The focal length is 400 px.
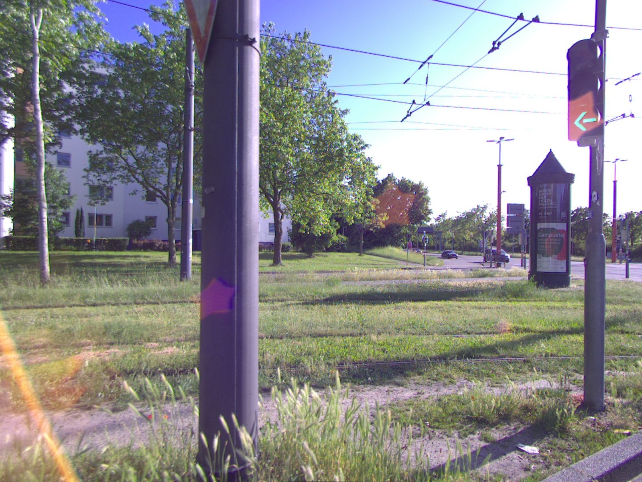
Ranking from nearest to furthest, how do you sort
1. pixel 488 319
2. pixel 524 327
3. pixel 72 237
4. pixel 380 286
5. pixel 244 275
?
pixel 244 275
pixel 524 327
pixel 488 319
pixel 380 286
pixel 72 237

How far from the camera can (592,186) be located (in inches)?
143

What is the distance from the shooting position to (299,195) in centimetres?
3220

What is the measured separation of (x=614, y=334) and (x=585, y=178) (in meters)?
4.93

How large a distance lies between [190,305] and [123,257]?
2187 centimetres

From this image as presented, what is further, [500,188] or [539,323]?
[500,188]

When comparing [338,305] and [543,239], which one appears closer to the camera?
[338,305]

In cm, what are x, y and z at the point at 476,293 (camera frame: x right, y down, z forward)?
(482, 157, 1225)

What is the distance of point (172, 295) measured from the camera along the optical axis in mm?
9851

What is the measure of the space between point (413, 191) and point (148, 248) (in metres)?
43.5

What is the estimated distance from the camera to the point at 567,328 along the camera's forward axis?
7.48 m

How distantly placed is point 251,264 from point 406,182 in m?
64.1

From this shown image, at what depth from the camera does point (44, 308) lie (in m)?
7.85

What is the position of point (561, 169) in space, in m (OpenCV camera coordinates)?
(9.56, -2.72, 15.66)

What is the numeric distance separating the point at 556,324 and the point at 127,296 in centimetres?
950

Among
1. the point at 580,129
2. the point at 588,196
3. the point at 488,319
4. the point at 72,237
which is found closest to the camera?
the point at 580,129

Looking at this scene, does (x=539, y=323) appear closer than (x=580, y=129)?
No

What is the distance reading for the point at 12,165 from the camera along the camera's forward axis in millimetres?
36831

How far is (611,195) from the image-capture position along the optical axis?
165 ft

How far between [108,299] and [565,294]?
43.4 feet

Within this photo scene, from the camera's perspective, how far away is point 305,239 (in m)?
40.1

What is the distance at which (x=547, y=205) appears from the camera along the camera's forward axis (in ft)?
51.6

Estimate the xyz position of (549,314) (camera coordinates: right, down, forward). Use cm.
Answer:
(499, 154, 858)
